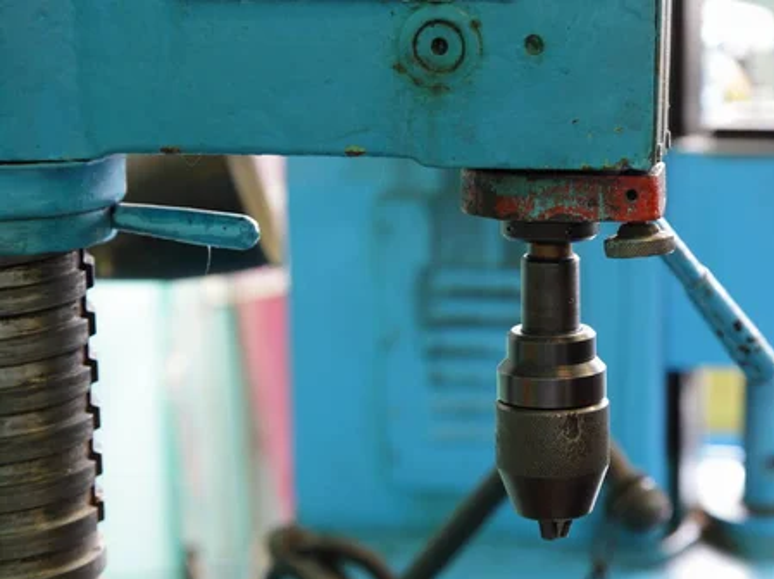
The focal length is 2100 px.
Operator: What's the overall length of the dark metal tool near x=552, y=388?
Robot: ~16.5 cm.
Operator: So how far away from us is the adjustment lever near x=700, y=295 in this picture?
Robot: ~117.9 cm.
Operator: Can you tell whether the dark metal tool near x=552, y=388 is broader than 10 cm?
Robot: No.
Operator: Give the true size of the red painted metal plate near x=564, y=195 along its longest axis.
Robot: ~10.4 cm.
